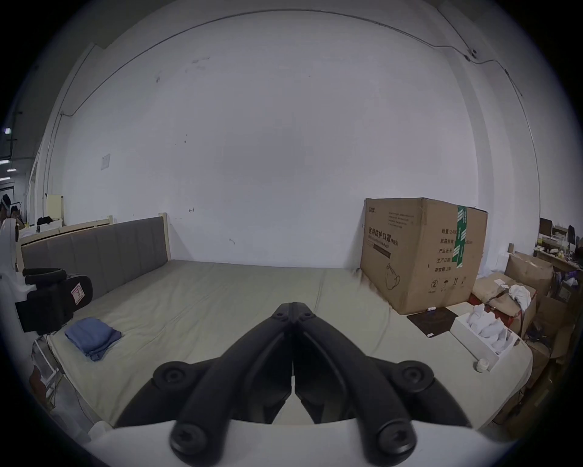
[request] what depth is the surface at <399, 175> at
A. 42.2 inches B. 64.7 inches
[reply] A
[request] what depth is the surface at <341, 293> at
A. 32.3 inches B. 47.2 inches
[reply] A
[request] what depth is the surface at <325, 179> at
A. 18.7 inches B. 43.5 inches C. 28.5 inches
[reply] B
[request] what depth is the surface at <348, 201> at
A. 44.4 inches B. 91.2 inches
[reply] A
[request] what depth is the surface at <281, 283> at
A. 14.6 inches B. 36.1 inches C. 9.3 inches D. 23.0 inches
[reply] B
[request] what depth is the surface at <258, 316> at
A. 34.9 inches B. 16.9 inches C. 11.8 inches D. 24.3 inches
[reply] D
